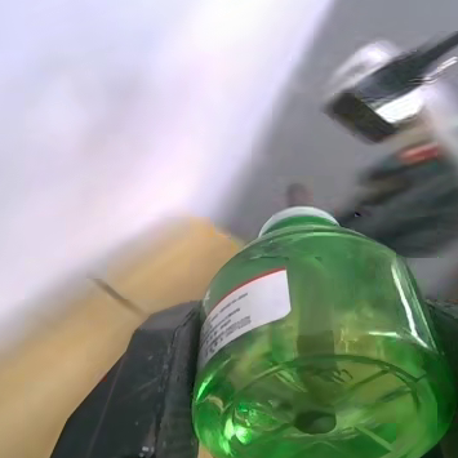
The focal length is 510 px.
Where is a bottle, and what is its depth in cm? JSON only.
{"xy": [314, 363], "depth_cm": 7.0}
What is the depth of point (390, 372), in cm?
7.3
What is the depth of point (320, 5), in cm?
67.5
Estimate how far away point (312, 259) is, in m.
0.083
